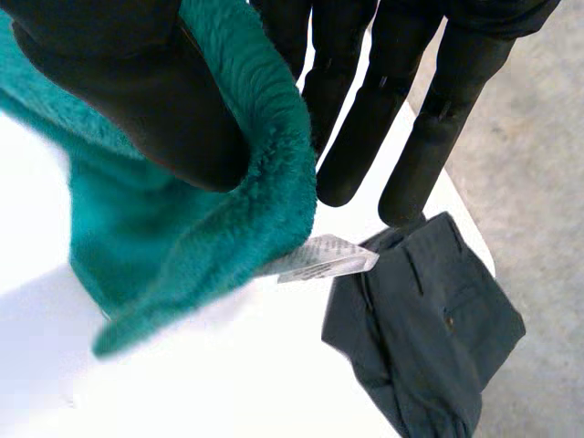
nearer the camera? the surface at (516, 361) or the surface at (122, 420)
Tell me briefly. The surface at (122, 420) is nearer the lens.
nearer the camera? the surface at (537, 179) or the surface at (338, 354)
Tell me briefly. The surface at (338, 354) is nearer the lens.
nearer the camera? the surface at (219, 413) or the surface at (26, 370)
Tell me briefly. The surface at (26, 370) is nearer the lens.
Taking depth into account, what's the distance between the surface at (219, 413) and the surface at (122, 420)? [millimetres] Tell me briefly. Straight line: 68 millimetres.
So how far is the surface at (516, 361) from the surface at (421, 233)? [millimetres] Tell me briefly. The distance is about 535 millimetres.
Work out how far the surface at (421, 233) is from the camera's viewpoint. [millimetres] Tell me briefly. The camera is 381 millimetres from the surface at (421, 233).
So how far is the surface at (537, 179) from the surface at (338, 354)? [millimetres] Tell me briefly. Approximately 467 millimetres.
